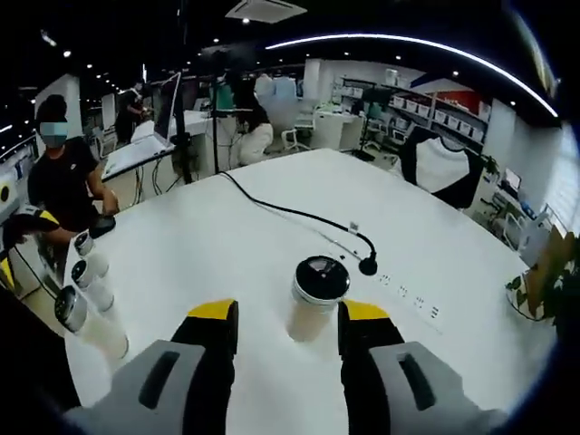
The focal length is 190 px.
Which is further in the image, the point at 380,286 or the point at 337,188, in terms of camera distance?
the point at 337,188

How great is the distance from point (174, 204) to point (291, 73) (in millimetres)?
6338

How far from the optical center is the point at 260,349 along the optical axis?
0.204m

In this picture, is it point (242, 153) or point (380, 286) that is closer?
point (380, 286)

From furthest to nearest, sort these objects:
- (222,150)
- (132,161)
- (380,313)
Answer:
1. (222,150)
2. (132,161)
3. (380,313)

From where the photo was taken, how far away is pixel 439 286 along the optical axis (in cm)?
28.3

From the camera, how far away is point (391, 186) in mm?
651

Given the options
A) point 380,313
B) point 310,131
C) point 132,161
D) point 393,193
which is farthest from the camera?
point 310,131

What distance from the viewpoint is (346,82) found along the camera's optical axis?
421.0 centimetres

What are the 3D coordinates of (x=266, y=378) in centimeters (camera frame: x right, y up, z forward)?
(-2.6, -19.8, 17.0)

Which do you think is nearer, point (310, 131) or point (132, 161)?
point (132, 161)

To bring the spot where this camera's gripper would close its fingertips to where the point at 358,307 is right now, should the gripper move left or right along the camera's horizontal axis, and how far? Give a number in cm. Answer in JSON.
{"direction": "right", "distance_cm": 2.9}

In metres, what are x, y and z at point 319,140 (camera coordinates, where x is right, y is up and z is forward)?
(0.555, 1.338, 3.145)

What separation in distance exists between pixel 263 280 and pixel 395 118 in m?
4.960

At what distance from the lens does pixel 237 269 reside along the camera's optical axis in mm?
310

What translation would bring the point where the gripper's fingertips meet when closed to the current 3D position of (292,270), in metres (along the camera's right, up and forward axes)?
(-0.004, -0.037, 0.190)

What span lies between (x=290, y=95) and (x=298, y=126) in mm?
871

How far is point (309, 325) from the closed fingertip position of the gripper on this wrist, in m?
0.094

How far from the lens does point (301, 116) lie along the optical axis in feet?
8.662

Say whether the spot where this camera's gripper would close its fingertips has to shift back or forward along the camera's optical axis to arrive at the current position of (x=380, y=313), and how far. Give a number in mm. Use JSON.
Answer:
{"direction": "back", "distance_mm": 42}

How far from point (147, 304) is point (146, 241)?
0.532 feet

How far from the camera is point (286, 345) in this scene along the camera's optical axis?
0.691ft

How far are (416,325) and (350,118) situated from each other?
11.864 ft

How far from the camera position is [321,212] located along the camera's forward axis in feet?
1.531

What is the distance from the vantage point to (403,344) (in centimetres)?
5.3

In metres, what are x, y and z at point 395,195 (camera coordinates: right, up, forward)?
(0.379, 0.076, 0.594)

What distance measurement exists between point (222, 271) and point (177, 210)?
240mm
